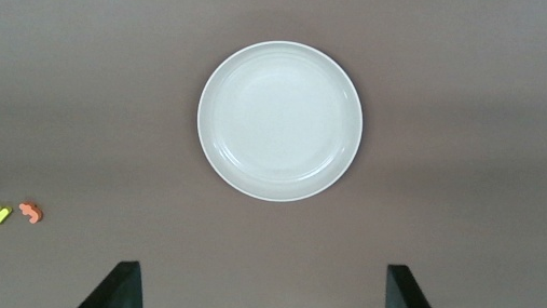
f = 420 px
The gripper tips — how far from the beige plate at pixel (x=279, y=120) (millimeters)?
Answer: 363 mm
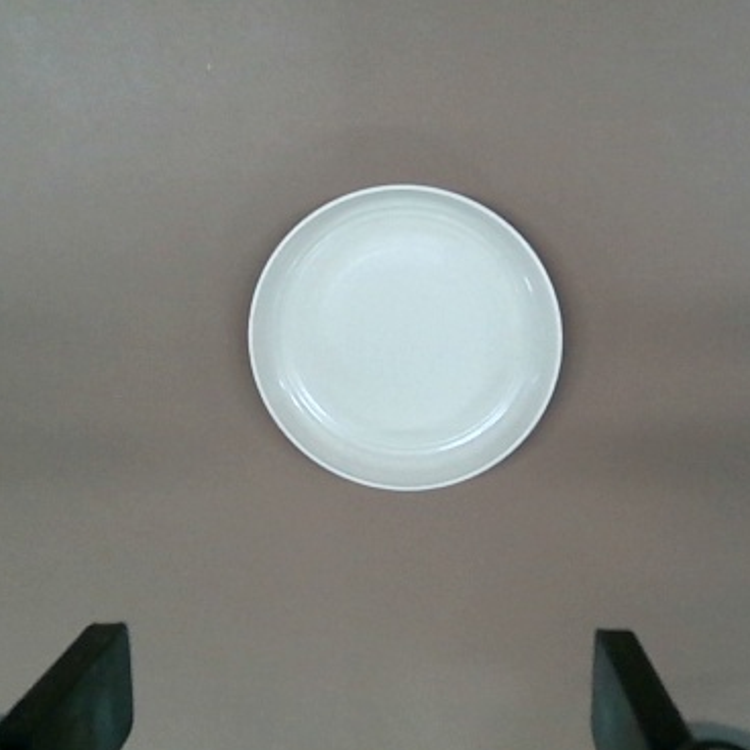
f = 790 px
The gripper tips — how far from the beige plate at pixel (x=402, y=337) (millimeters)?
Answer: 362 mm
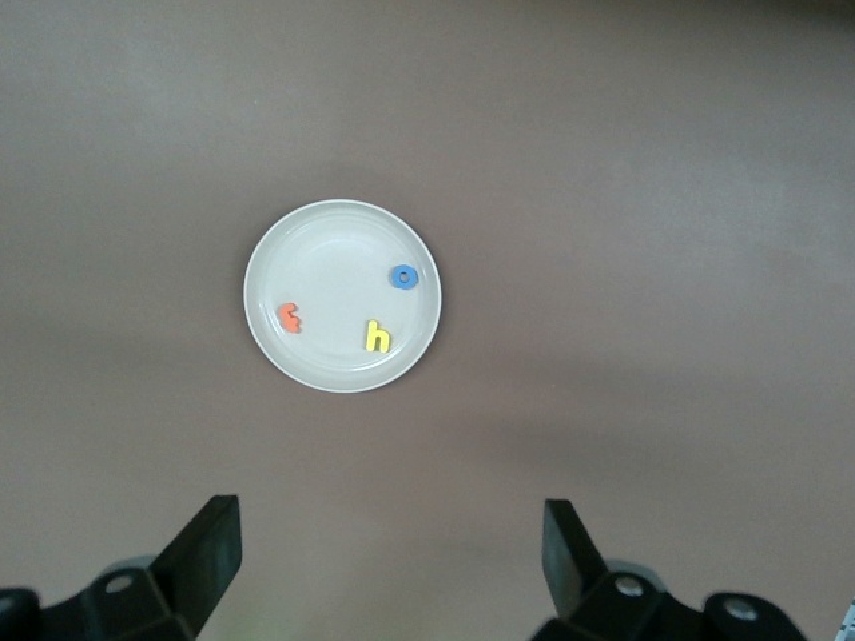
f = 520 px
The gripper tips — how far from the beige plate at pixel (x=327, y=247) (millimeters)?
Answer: 404 mm
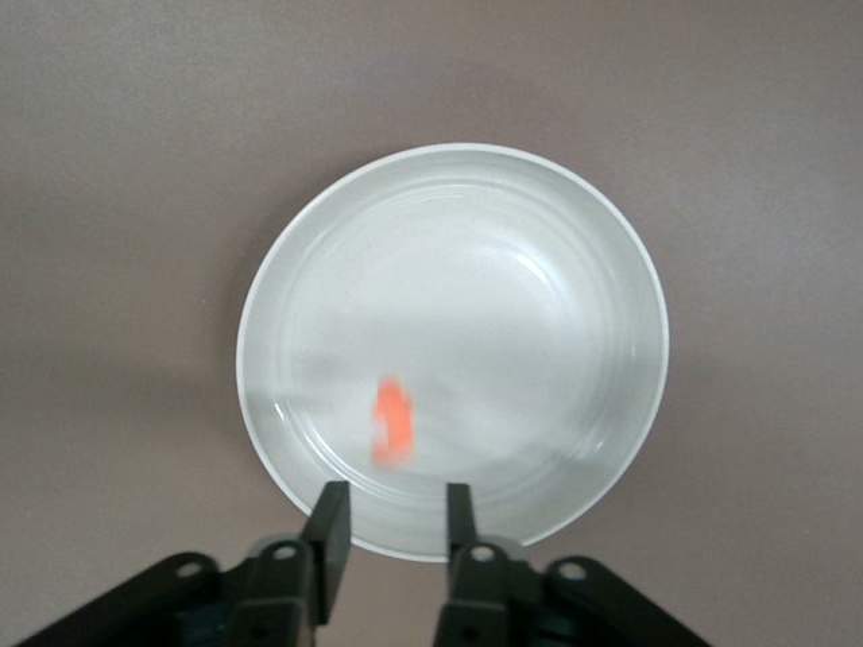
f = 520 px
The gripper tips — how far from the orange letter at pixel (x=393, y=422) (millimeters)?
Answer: 98 mm
